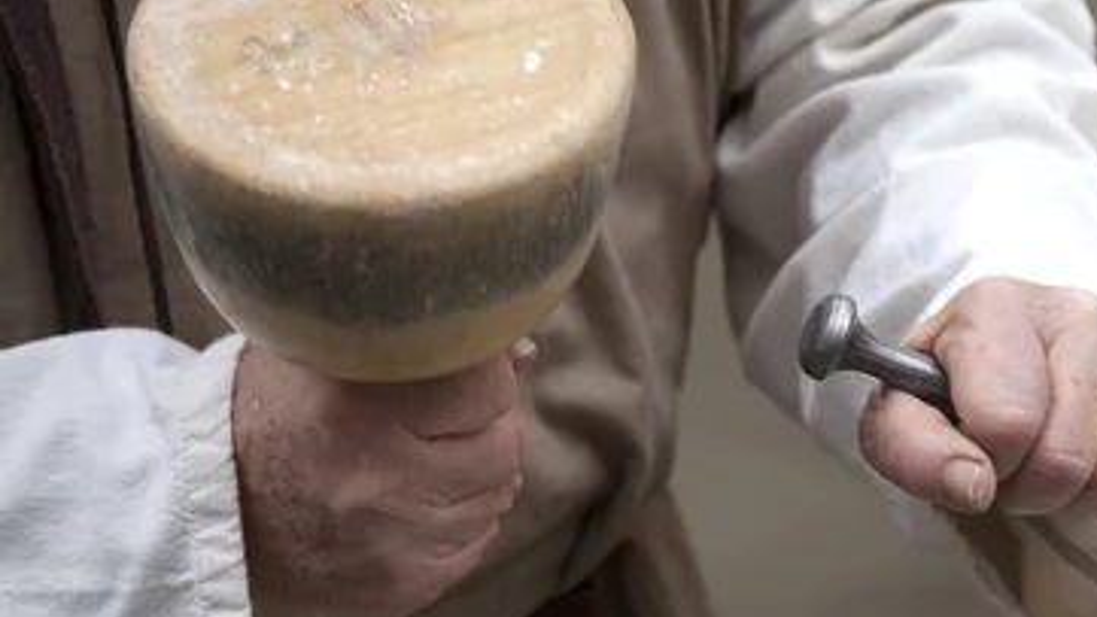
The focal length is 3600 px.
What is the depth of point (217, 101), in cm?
95.7
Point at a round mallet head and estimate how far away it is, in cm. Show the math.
Location: (384, 123)
Opposite edges: (129, 31), (603, 202)
Size in the image = √((603 − 129)² + (202 − 31)²) = 504 px
Physical size ≈ 13.5 cm
Depth = focal length × physical size / size in the image = 3600 × 13.5 / 504 = 96.4 cm
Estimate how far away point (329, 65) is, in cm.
96.7
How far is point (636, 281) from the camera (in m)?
1.352
